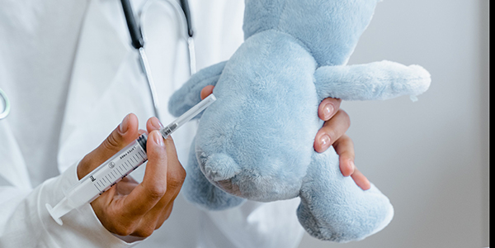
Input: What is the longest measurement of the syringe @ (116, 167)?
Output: 16.0 cm
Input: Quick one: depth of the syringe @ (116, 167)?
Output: 35.3 cm
